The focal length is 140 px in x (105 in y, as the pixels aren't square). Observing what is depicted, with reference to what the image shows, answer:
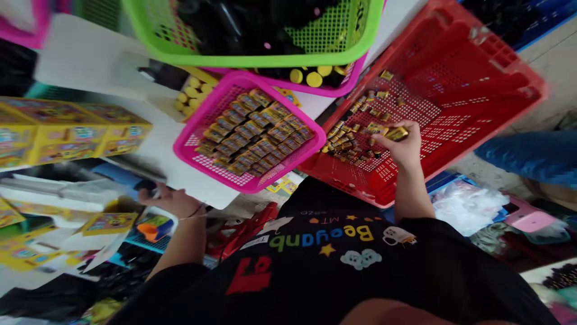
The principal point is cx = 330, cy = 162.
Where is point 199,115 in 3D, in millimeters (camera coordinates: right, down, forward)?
(-299, -142, 327)

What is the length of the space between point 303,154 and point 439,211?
1.419 m

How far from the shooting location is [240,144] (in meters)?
0.390

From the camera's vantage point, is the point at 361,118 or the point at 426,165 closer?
the point at 426,165

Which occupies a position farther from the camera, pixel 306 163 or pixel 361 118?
pixel 361 118

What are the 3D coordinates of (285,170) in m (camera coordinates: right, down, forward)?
(-0.124, 0.029, 0.399)

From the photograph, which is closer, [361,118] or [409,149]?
[409,149]

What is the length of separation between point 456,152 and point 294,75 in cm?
51.5

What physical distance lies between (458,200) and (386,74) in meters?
1.344

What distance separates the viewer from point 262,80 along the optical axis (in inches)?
11.30

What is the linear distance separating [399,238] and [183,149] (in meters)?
0.555

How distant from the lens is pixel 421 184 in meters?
0.319

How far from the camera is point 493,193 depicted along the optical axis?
1.073 meters

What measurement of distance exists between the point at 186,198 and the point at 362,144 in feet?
2.183

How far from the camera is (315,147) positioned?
35.5 centimetres

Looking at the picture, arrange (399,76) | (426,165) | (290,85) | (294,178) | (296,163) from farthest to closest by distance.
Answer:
(294,178) > (399,76) > (426,165) > (296,163) > (290,85)

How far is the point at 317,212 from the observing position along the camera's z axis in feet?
0.983

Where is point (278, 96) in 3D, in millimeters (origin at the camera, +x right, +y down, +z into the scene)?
(-108, -182, 298)

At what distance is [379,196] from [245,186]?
1.595 feet

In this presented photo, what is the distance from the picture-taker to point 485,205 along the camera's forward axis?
112.9 cm

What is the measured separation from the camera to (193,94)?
0.352 m

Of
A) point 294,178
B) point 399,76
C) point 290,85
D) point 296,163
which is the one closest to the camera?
point 290,85

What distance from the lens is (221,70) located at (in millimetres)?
285
